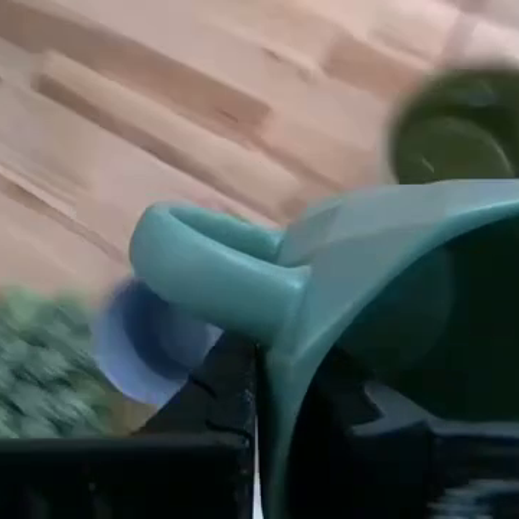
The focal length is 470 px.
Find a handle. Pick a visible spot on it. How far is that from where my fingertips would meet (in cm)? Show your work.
Where the fingertips would meet: at (268, 339), depth ≈ 10.9 cm
Handle: at (203, 254), depth ≈ 9.3 cm
Ahead = object depth − fingertip depth = 9.3 − 10.9 = -1.6 cm
Right of the fingertips ≈ -1.4 cm
Down from the fingertips ≈ -2.0 cm
Straight-line distance = √(ahead² + right² + down²) = √((-1.6)² + (-1.4)² + (-2.0)²) = 2.9 cm
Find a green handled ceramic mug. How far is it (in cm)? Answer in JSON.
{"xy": [489, 286], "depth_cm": 12.7}
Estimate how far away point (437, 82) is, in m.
0.249
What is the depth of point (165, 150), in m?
0.428
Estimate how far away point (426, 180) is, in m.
0.336
